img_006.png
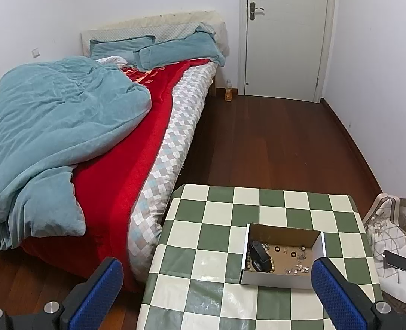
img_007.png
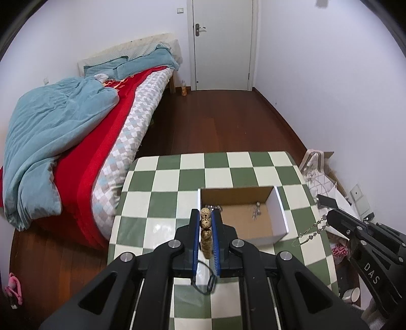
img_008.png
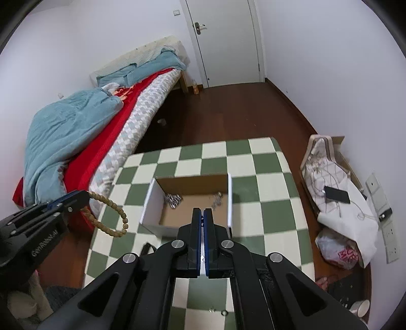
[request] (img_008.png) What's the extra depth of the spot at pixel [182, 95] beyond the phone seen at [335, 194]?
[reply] 1.524 metres
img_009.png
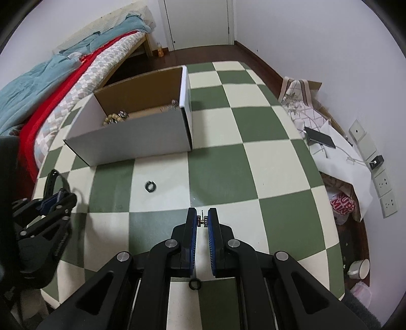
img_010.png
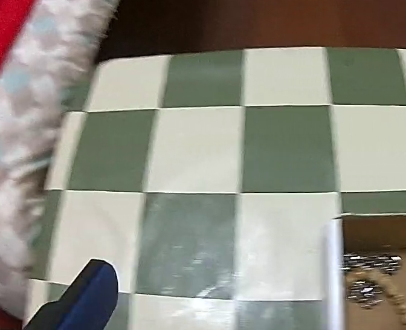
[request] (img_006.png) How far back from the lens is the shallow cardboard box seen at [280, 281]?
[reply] 0.398 metres
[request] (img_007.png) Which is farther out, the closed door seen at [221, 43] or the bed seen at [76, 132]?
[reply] the closed door
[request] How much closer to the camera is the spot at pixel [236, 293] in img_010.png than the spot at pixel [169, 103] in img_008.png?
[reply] 1.665 metres
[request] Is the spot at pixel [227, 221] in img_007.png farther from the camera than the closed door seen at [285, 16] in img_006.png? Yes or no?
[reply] no
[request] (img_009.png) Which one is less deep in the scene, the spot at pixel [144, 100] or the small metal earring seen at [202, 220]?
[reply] the small metal earring seen at [202, 220]
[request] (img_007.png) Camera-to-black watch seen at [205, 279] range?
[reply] 0.261 metres
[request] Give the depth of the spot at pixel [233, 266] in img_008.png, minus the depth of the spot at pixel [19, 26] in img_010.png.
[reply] -0.325 metres
